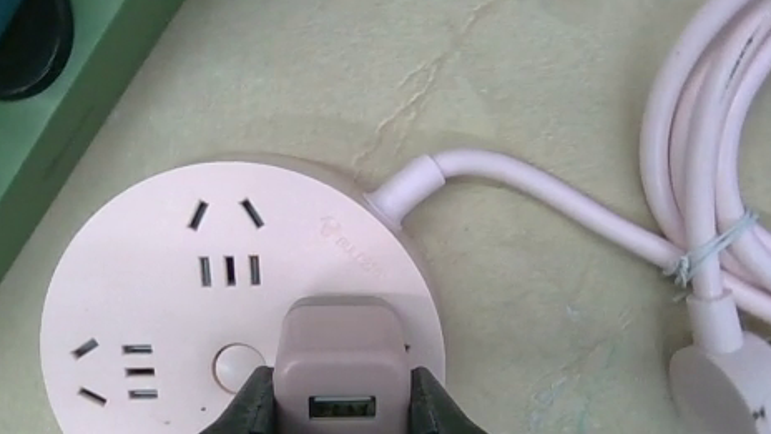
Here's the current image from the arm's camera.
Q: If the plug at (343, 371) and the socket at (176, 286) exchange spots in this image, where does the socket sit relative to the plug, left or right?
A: right
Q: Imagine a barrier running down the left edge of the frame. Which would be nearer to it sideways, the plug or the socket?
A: the socket
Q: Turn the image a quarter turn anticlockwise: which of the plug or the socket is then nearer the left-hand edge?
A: the socket
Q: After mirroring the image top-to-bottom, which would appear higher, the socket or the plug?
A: the plug
